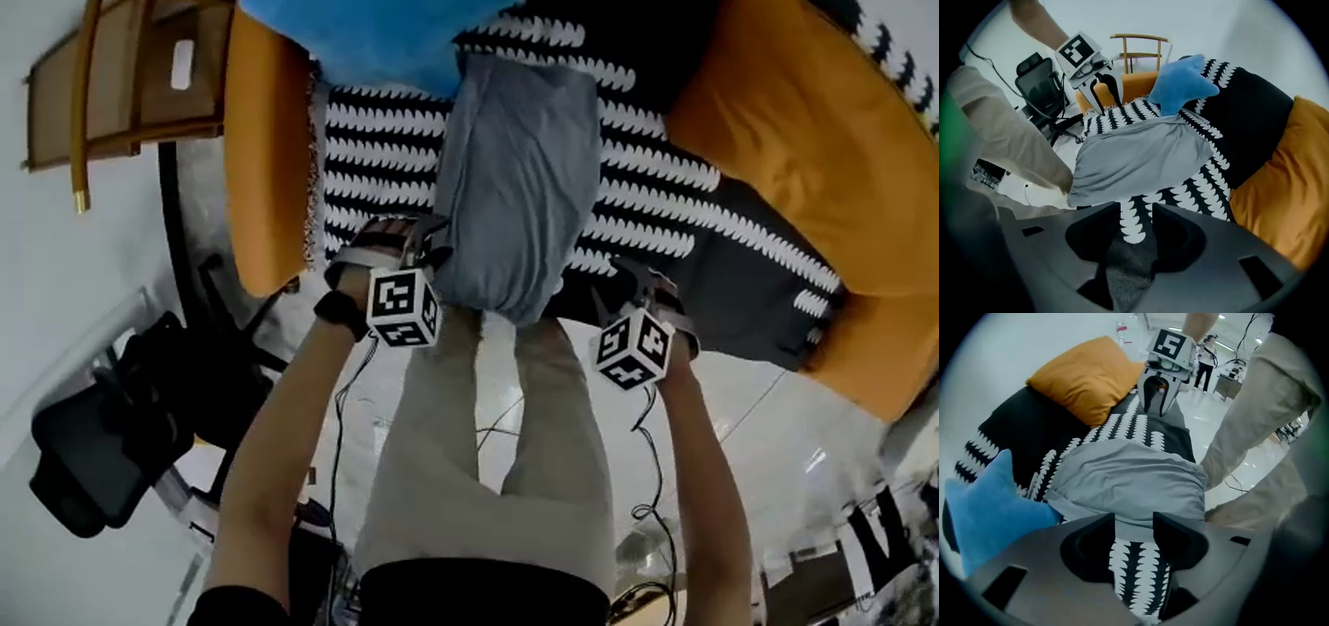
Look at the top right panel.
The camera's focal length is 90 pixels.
**Question:** Camera-to-shorts at (1140, 160) range (centimetres)?
**Answer:** 27.3cm

**Question:** How far away does the spot at (1142, 202) sit from the point where this was shot (centimetres)?
**Answer:** 20.7cm

**Question:** At what distance from the camera does the spot at (1142, 201) appear (centimetres)?
**Answer:** 20.8cm

**Question:** Please determine how far apart the shorts at (1140, 160) and the spot at (1130, 114) are. (Unit: centimetres)
**Answer:** 26.2cm

